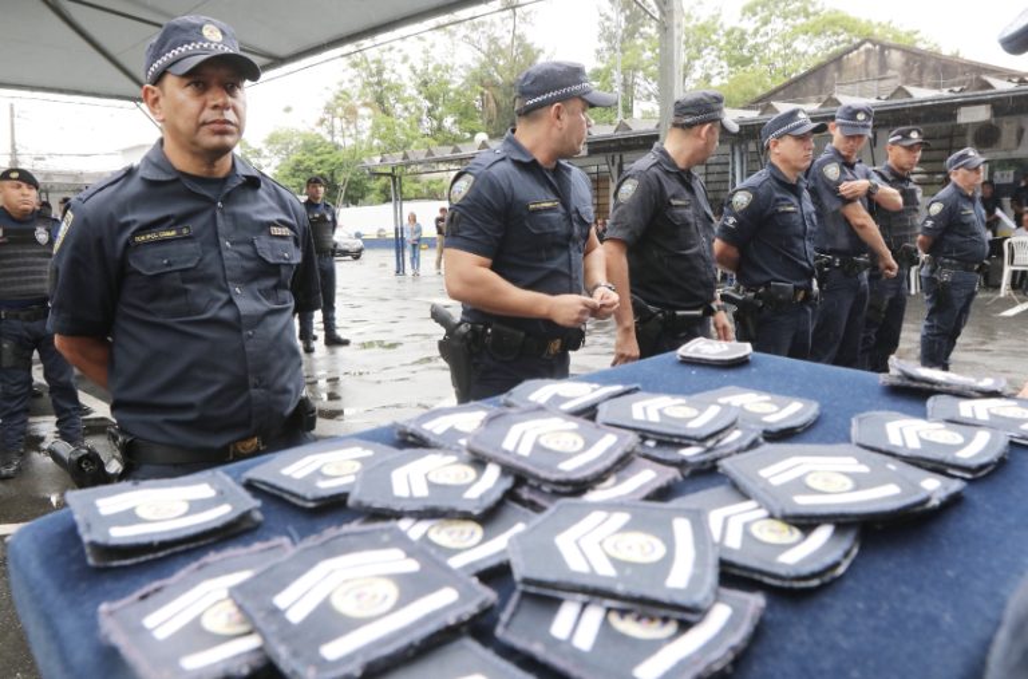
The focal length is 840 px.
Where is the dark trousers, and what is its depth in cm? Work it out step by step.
Position in the image: (882, 319)
Endpoints: (874, 371), (902, 267)
Apparent size = √((902 − 874)² + (371 − 267)²) = 108 px
Actual size ≈ 51.6 cm
Distance from the camera = focal length × actual size / apparent size = 840 × 51.6 / 108 = 401.3 cm
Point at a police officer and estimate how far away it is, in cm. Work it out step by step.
Position in the image: (192, 273)
Endpoints: (188, 16), (192, 470)
Apparent size = √((192 − 188)² + (470 − 16)²) = 454 px
Actual size ≈ 84.3 cm
Distance from the camera = focal length × actual size / apparent size = 840 × 84.3 / 454 = 156.0 cm
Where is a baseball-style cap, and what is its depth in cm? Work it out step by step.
Position in the image: (194, 47)
Endpoints: (146, 48), (252, 59)
Apparent size = √((252 − 146)² + (59 − 48)²) = 107 px
Actual size ≈ 19.7 cm
Distance from the camera = focal length × actual size / apparent size = 840 × 19.7 / 107 = 154.7 cm
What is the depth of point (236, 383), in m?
1.569
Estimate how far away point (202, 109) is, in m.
1.553
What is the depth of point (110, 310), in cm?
157.0
